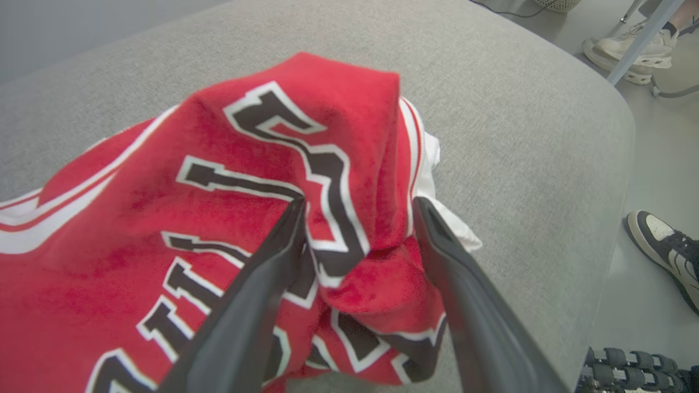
How far does the surface at (x=488, y=37) lie from the point of view of this shot?
0.363 m
Let me know the depth of the surface at (x=434, y=64).
0.287 m
What's the distance from my viewpoint to the surface at (x=489, y=255)?
0.180 m
Let me know the depth of the surface at (x=408, y=88).
0.251 m
Assess if the surface at (x=344, y=51) is at a larger distance from the camera than the surface at (x=545, y=258).
yes
Determine the distance from the surface at (x=434, y=64) to the surface at (x=545, y=258).
0.216 m
Tell me the distance between the surface at (x=489, y=255) and the surface at (x=408, y=88).
0.162 m
